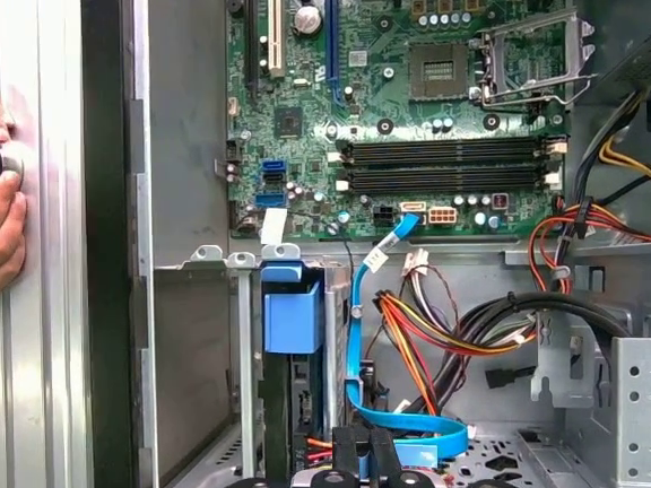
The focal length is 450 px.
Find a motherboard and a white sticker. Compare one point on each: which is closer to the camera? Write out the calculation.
Motherboard: pixel (366, 123), depth ≈ 33.3 cm
White sticker: pixel (276, 217), depth ≈ 28.5 cm
Depths: 28.5 < 33.3
Answer: white sticker
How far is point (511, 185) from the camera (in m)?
0.31
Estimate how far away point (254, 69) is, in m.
0.34
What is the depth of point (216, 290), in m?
0.34
